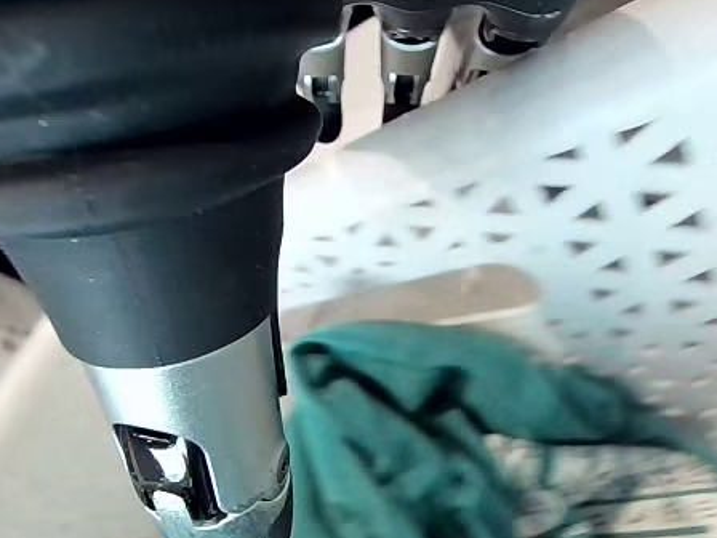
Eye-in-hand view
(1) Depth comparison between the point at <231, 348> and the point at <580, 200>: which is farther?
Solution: The point at <580, 200> is the more distant one.
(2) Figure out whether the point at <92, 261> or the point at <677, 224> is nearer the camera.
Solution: The point at <92, 261> is closer.
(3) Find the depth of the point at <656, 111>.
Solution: Its depth is about 97 millimeters.
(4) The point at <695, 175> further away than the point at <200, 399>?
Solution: yes
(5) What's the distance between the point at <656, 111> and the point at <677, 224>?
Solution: Somewhere around 35 millimeters.
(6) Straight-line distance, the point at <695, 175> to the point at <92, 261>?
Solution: approx 117 millimeters
